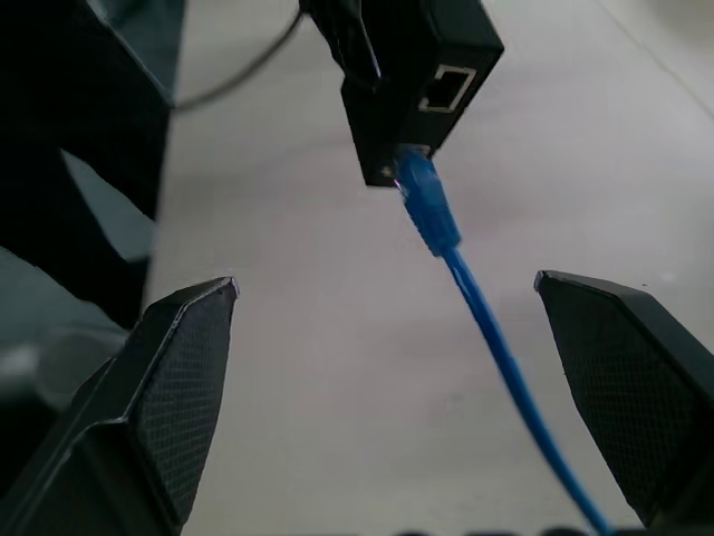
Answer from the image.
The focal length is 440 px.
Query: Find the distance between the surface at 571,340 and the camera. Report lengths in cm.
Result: 8.8 cm.
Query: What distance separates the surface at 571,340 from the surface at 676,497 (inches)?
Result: 1.3 in.
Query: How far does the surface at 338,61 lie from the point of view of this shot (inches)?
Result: 5.1 in.
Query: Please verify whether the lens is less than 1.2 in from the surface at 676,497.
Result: No.
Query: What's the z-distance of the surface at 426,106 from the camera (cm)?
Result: 11.3 cm.
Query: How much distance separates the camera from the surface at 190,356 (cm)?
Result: 7.4 cm.
